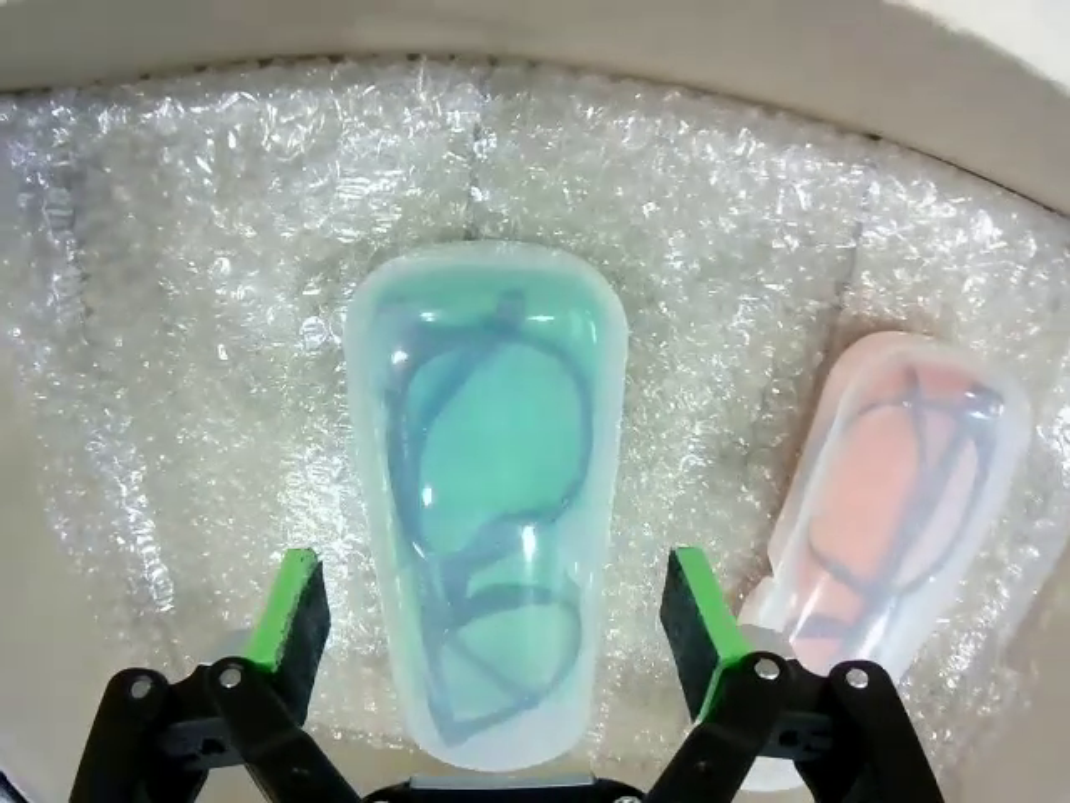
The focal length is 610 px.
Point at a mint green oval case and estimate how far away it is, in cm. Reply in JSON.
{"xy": [485, 502], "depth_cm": 14.3}
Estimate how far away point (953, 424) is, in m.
0.13
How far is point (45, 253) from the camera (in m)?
0.12
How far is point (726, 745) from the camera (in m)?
0.08
